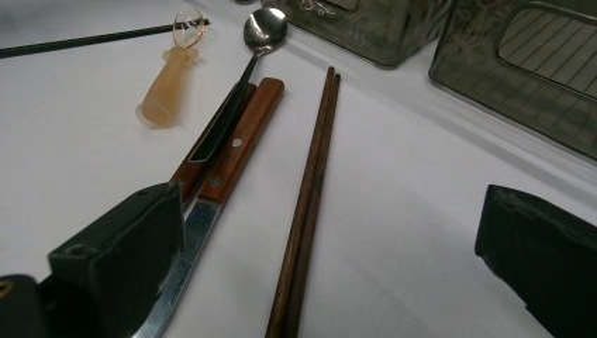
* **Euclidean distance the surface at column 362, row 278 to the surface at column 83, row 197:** 5.9 inches
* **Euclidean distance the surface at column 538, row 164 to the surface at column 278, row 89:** 6.0 inches
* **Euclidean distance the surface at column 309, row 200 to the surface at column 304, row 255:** 1.1 inches
